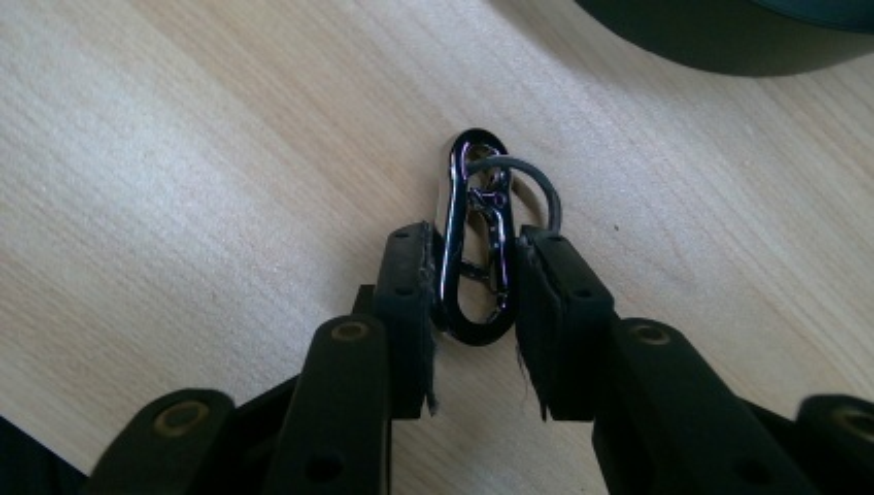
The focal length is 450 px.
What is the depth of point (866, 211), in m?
0.119
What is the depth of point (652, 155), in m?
0.112
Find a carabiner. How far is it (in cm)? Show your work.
Pixel: (483, 199)
Opposite edges: (476, 128), (476, 345)
Size in pixels = 345 - 128 = 217 px
Physical size ≈ 4.8 cm
Distance from the camera = focal length × physical size / size in pixels = 450 × 4.8 / 217 = 10.0 cm
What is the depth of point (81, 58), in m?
0.099
